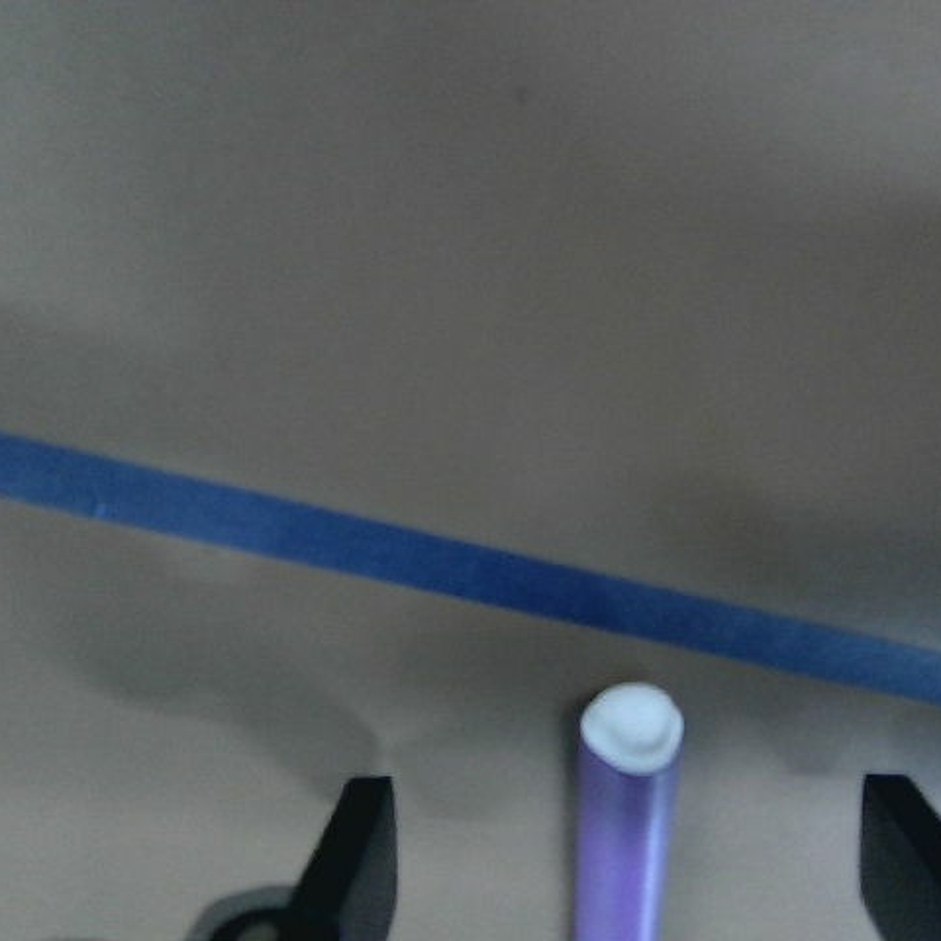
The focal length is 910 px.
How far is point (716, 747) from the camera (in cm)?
15.1
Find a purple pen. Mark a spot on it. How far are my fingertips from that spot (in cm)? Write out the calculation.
Where the fingertips would meet: at (633, 800), depth ≈ 16.0 cm
Purple pen: at (630, 726), depth ≈ 13.8 cm
Forward = object depth - fingertip depth = 13.8 - 16.0 = -2.2 cm
Right of the fingertips ≈ -0.2 cm
Down from the fingertips ≈ -1.9 cm
Straight-line distance = √(forward² + right² + down²) = √((-2.2)² + (-0.2)² + (-1.9)²) = 2.9 cm
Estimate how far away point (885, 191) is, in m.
0.104
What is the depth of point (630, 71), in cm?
9.5
